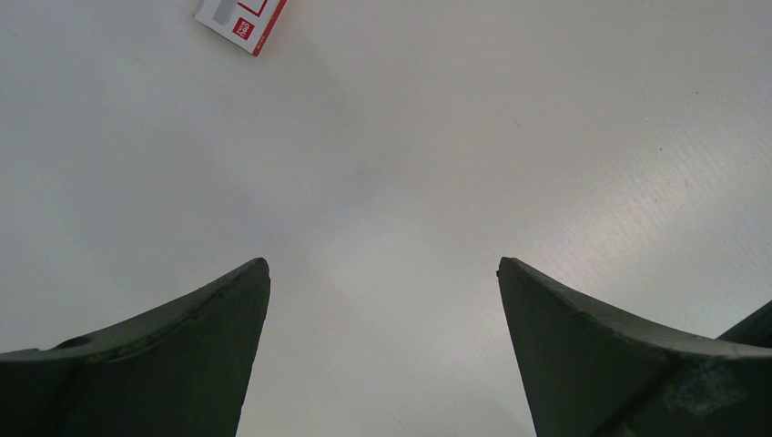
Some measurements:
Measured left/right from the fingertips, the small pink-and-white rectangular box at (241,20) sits 8.4 cm to the left.
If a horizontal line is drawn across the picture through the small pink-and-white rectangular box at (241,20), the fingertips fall below it.
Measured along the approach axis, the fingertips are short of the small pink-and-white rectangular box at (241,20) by 15.6 cm.
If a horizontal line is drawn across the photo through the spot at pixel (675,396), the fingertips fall above it.
